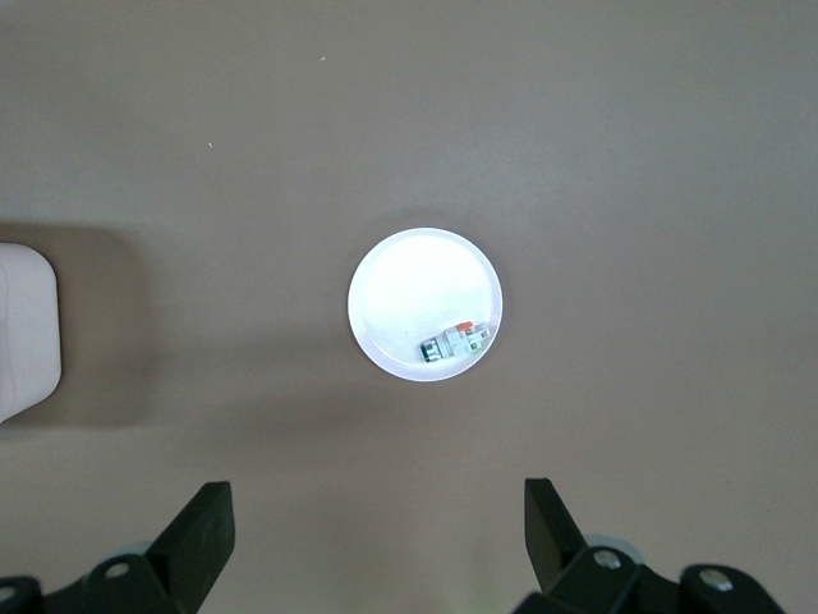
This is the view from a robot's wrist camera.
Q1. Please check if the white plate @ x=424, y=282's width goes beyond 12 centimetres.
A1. yep

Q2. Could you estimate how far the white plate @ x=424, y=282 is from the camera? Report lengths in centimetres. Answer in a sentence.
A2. The white plate @ x=424, y=282 has a depth from the camera of 59.7 centimetres.

